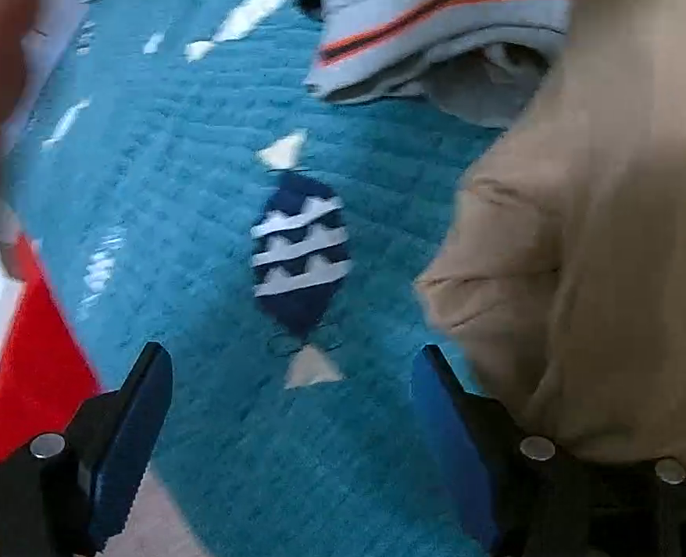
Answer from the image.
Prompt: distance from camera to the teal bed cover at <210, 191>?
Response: around 13.2 inches

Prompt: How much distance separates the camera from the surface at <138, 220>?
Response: around 15.5 inches

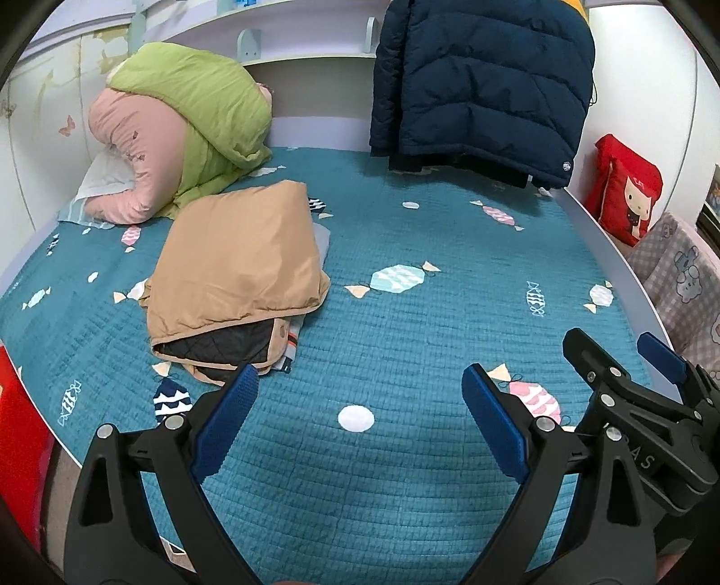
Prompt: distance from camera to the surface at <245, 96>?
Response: around 24.0 inches

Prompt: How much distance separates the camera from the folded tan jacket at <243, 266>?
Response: around 12.9 inches

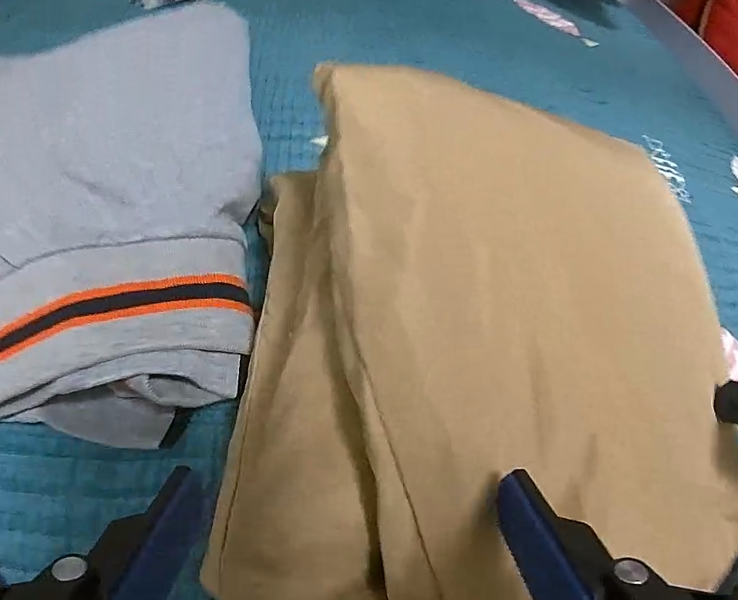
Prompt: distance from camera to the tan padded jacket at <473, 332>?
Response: around 5.4 inches

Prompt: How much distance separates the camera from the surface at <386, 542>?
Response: around 4.3 inches

